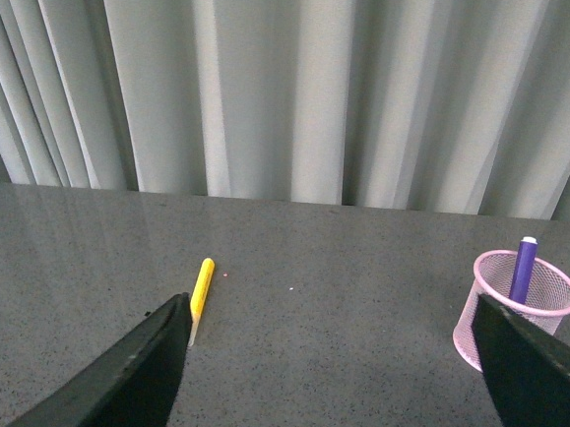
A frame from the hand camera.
> From this vantage point, how far off is the point at (120, 52) (centimeters)? Round it.
56cm.
> Please report the distance between the lens and the point at (358, 106). Use centimeters. Round it.
It's roughly 63cm from the lens.
> What's the distance to the point at (343, 118) from the camera position (centimeters)? Round it.
59cm.
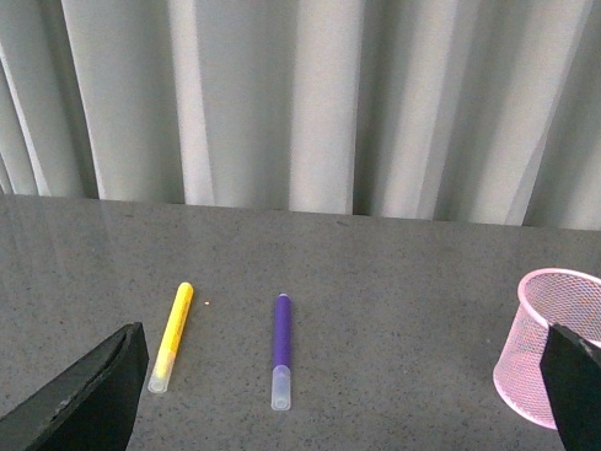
> From this vantage point, how far off is the point at (209, 338) (centimeters)? Round it.
45cm.
> Please report the distance between the lens and the point at (150, 345). Use centimeters. Round it.
It's roughly 44cm from the lens.
> What's the distance to the point at (577, 277) from the camera position (centimeters)? Round it.
39cm.
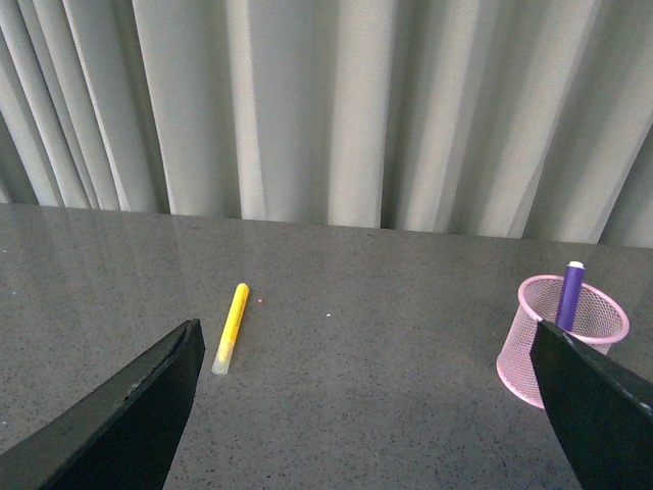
> From this vantage point, how far off is the point at (281, 48) (centimeters)? Round it.
54cm.
> Please report the distance between the lens and the point at (183, 23). Use centimeters. Round it.
It's roughly 54cm from the lens.
> What's the distance to the point at (570, 204) from the camera position (centimeters)? Round it.
66cm.
